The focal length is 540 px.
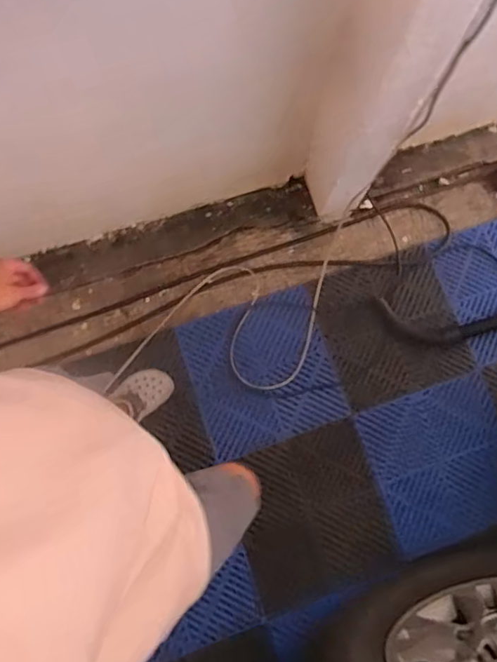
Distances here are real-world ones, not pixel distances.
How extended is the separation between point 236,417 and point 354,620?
538 millimetres

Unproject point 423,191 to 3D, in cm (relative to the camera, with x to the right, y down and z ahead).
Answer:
(54.2, -45.1, 163.5)

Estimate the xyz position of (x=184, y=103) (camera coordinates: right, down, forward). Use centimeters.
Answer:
(-13.9, -50.5, 111.5)

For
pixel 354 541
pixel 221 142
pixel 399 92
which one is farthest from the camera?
pixel 354 541

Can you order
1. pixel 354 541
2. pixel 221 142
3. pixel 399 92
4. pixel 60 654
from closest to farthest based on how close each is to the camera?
pixel 60 654 < pixel 399 92 < pixel 221 142 < pixel 354 541

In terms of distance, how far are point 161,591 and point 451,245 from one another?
1351 mm

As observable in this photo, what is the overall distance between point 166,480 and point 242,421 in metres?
0.885

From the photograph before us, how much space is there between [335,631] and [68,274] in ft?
3.676

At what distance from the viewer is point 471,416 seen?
5.270 feet

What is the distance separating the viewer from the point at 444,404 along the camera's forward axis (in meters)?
1.591

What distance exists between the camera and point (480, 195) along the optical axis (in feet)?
5.384

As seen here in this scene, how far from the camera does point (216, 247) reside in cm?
157.8

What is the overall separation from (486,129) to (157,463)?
1505mm

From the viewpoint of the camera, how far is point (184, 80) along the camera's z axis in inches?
41.48

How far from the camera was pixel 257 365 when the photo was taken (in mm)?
1549

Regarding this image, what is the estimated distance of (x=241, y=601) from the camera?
4.861ft

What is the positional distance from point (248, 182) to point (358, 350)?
1.871ft

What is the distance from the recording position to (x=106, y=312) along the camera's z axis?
1543 mm

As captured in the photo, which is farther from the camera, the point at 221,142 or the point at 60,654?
the point at 221,142

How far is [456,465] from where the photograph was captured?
1.580 metres

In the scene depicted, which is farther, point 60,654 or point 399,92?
point 399,92

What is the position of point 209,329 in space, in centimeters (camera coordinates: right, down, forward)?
(-11.2, -2.1, 155.0)
